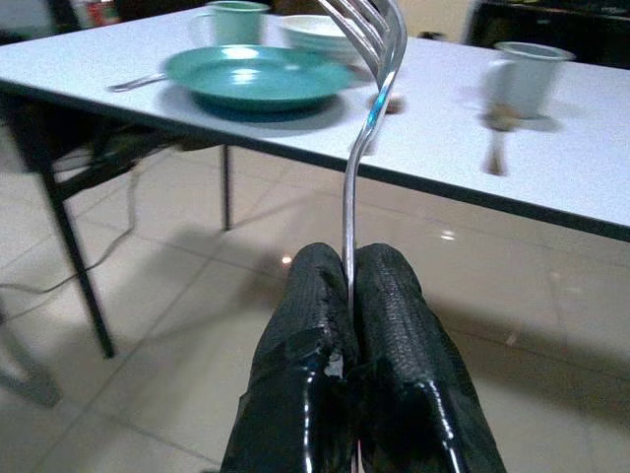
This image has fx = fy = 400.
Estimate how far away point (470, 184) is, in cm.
37.3
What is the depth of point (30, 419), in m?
0.851
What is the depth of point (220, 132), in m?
0.403
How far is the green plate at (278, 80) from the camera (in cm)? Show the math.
True span ≈ 21.7 cm
Edge pixels: (167, 72), (347, 85)
Span in pixels = √((347 - 167)² + (85 - 72)²) = 180 px
Distance = focal length × true span / span in pixels = 400 × 21.7 / 180 = 48.2 cm
